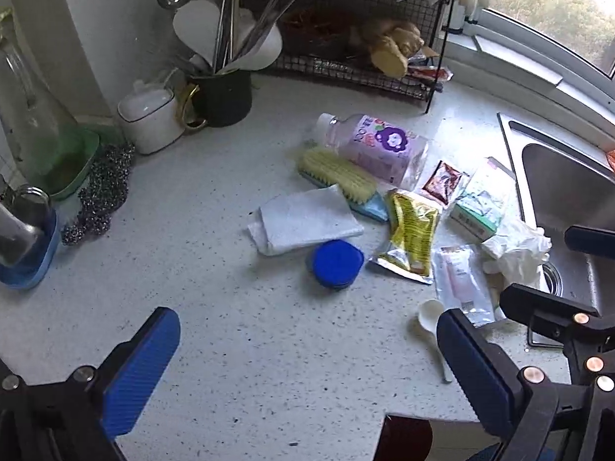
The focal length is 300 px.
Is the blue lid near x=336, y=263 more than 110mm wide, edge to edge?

no

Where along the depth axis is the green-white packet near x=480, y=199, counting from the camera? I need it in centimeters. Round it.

Depth: 30cm.

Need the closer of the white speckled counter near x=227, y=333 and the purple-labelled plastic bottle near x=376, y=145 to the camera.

Going with the white speckled counter.

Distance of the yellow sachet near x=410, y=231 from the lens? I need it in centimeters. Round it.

29cm or so.

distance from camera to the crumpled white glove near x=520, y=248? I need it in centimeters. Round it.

24cm.

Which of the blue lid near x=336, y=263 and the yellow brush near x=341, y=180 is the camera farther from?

My answer is the yellow brush.

